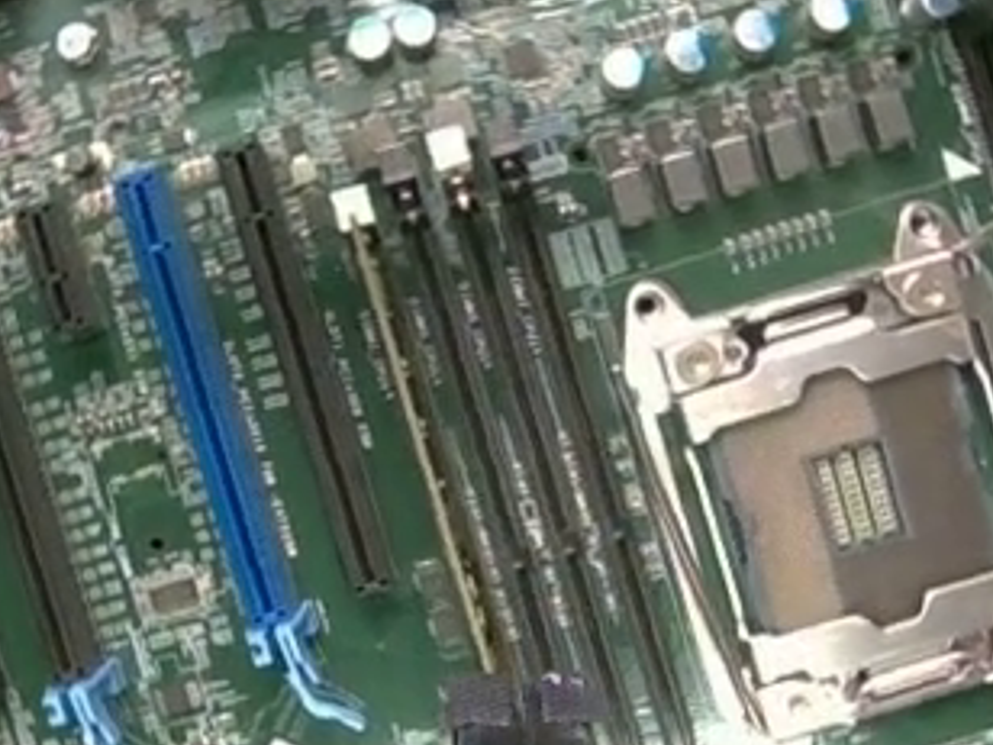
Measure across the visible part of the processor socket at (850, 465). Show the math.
Real size ≈ 8.3 cm
Opposite edges: (802, 292), (916, 702)
Size in pixels = √((916 - 802)² + (702 - 292)²) = 426 px
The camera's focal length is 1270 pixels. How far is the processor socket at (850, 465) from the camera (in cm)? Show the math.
Distance from the camera = focal length · real size / size in pixels = 1270 · 8.3 / 426 = 24.7 cm
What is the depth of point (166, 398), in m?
0.25
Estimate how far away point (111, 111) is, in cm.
25.2
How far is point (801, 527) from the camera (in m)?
0.25
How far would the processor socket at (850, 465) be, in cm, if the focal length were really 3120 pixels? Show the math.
Distance from the camera = focal length · real size / size in pixels = 3120 · 8.3 / 426 = 60.8 cm
